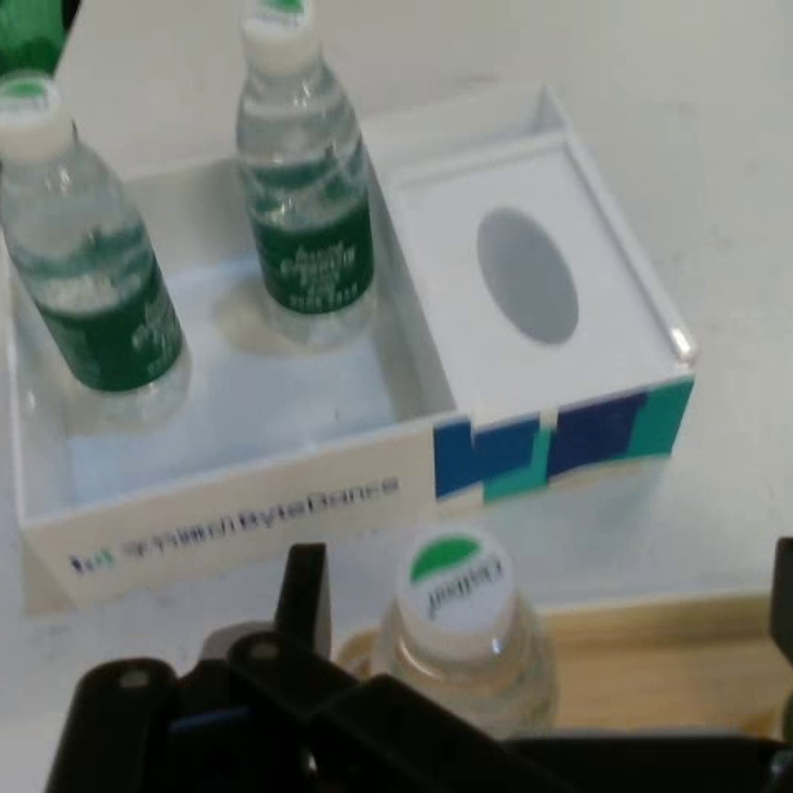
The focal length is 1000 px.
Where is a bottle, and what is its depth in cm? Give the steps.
Position in the image: (301, 152)
Edge pixels: (244, 181), (366, 159)
Apparent size = sqrt((366 - 244)**2 + (181 - 159)**2) = 124 px
Real size ~ 5.8 cm
Depth = focal length * real size / apparent size = 1000 * 5.8 / 124 = 46.8 cm
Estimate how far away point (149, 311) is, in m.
0.47
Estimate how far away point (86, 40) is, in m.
0.74
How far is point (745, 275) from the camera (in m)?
0.56
